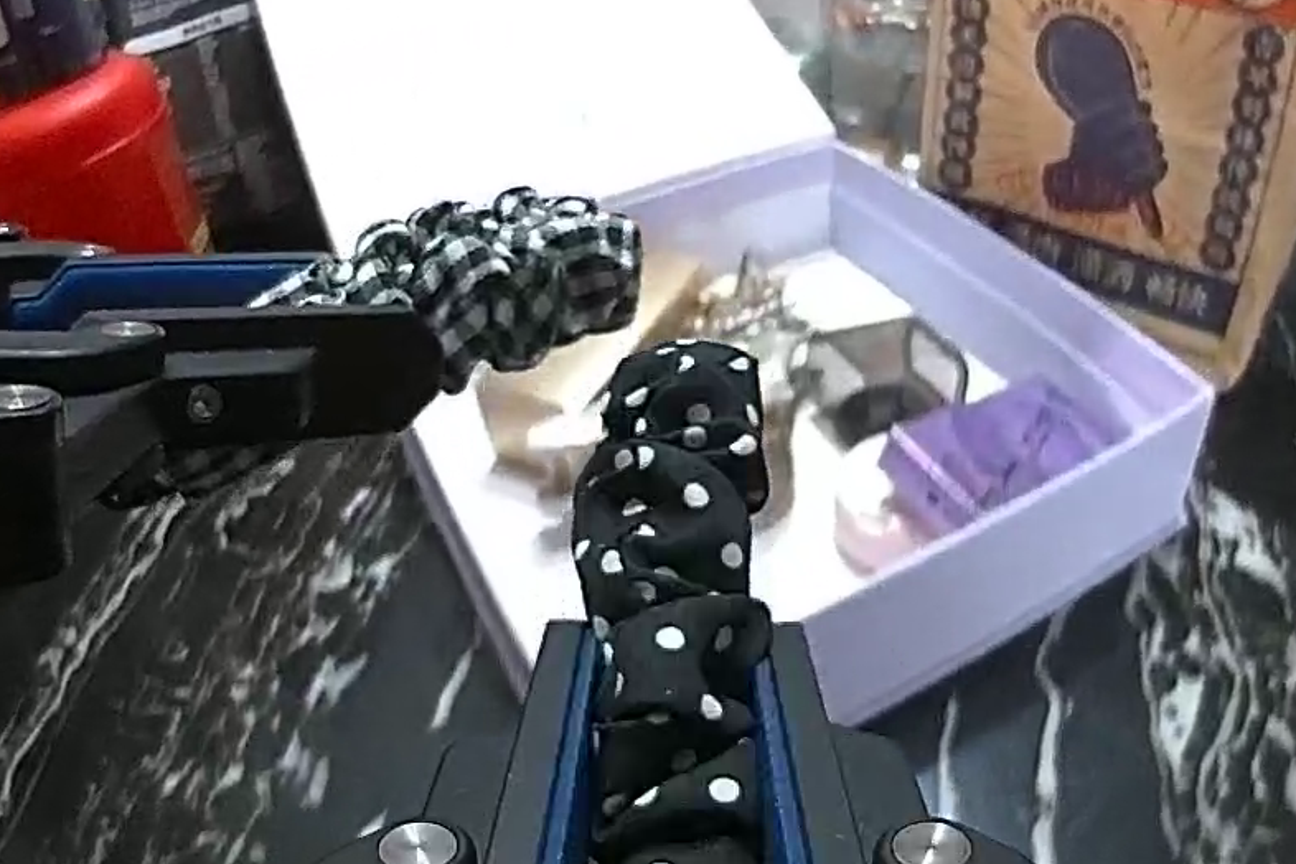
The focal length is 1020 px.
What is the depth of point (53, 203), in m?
0.346
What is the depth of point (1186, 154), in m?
0.329
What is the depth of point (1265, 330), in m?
0.396
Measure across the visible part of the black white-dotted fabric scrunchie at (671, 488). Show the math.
Physical size ≈ 1.6 cm
Edge pixels: (596, 719), (753, 712)
Size in pixels = √((753 - 596)² + (719 - 712)²) = 157 px
